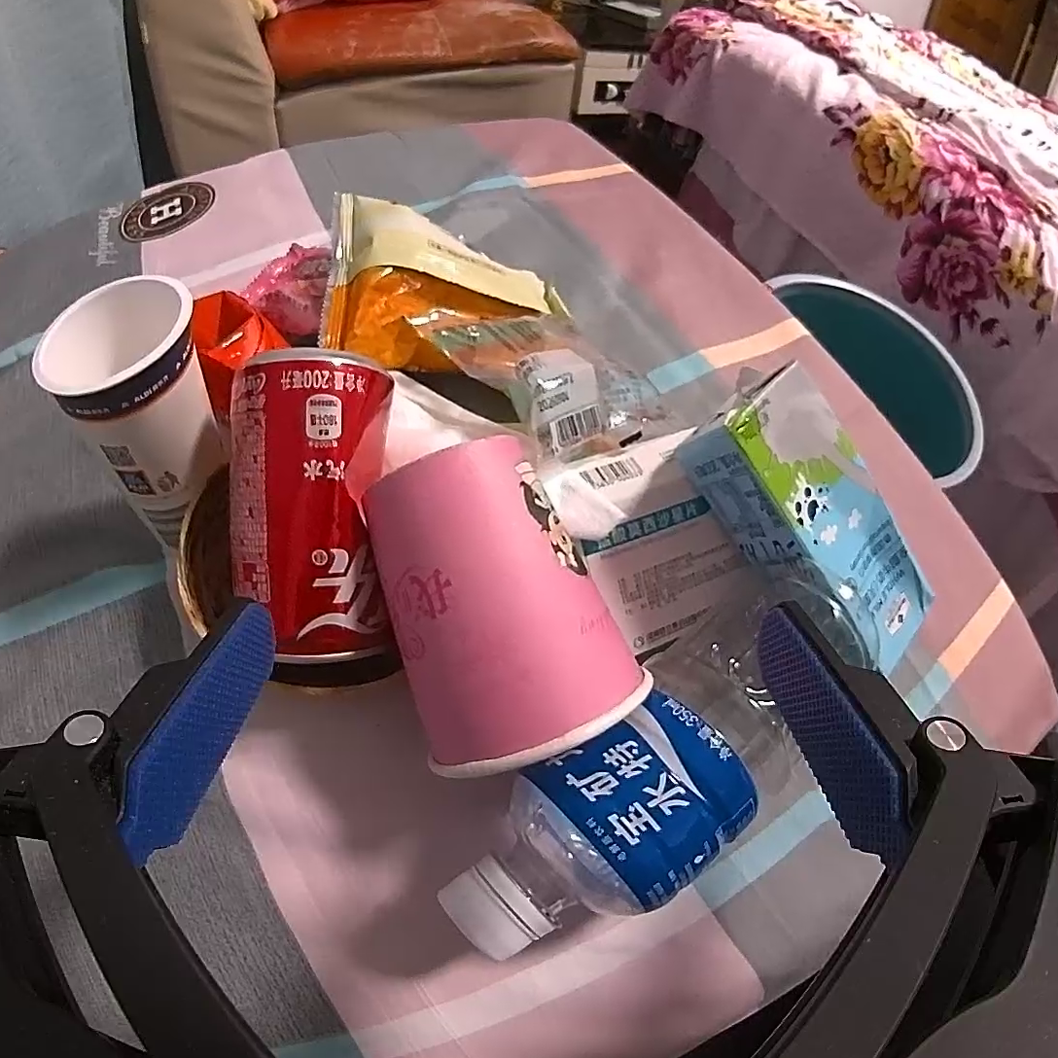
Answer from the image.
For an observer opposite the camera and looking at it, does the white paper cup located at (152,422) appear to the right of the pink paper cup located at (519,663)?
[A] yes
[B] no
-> A
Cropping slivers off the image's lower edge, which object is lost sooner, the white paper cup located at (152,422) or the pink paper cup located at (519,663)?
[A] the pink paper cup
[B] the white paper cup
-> A
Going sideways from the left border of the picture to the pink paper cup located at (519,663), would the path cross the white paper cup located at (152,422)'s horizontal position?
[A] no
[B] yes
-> B
